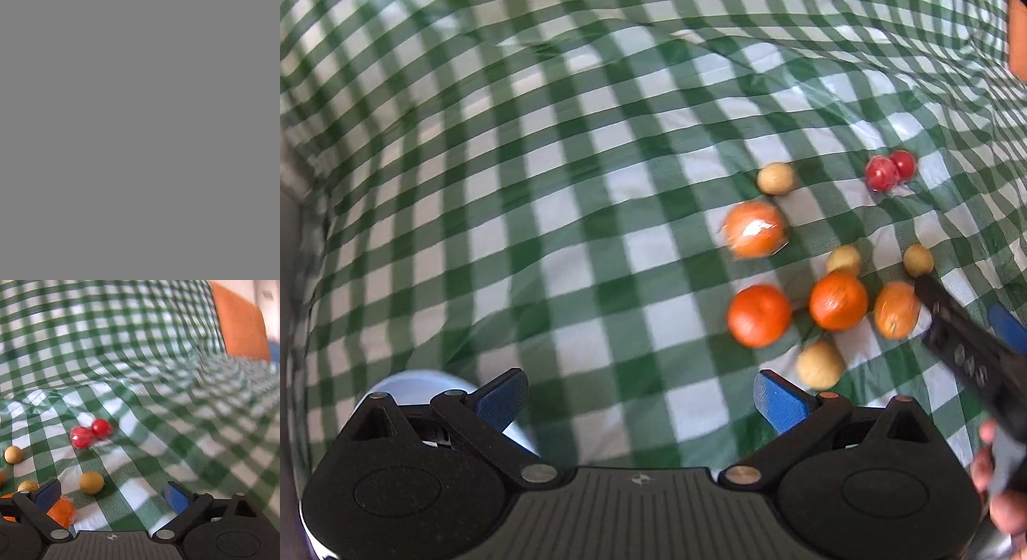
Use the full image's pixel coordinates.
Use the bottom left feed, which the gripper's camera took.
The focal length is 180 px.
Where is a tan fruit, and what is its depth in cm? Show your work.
Pixel: (91, 482)
Endpoints: (82, 491), (99, 474)
Span in pixels = √((99 − 82)² + (491 − 474)²) = 24 px
Physical span ≈ 2.6 cm
Depth = focal length × physical span ÷ span in pixels = 180 × 2.6 ÷ 24 = 19.5 cm
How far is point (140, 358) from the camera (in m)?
0.496
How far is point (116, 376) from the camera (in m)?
0.414
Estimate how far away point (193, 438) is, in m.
0.204
